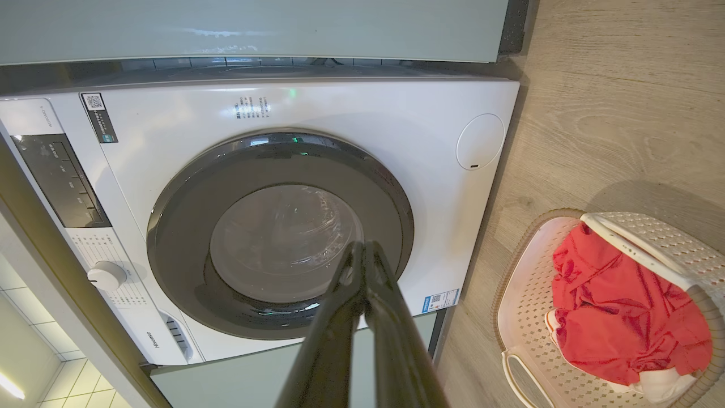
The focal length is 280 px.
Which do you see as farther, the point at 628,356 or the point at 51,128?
the point at 51,128

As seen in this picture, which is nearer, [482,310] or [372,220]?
[372,220]

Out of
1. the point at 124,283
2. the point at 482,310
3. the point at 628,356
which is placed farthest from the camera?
the point at 482,310

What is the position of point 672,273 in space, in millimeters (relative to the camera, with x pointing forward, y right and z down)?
(234, 277, 64)

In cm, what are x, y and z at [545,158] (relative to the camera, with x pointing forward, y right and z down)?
(51.6, 34.5, -8.0)

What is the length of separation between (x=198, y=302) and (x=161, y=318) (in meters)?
0.112

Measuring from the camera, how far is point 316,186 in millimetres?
494

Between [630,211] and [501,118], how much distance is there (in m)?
0.262

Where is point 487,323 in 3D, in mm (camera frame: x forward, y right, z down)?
(730, 335, 320)

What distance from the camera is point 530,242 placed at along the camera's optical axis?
0.403 meters

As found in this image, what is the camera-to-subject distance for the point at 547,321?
0.477 metres

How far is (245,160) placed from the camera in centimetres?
42.4

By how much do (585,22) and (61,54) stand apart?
2.490 feet

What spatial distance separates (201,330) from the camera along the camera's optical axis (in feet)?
1.989

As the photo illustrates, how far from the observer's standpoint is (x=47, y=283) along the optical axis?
0.442 metres

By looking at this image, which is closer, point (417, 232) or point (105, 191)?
point (105, 191)

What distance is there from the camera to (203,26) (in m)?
0.379

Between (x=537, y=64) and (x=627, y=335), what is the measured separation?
0.461 metres

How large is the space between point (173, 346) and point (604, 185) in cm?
88.8

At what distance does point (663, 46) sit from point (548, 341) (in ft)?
1.496

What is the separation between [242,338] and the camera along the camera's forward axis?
1.990 ft

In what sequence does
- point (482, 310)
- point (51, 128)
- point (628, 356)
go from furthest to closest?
point (482, 310) > point (51, 128) > point (628, 356)

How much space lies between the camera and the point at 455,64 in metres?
0.522
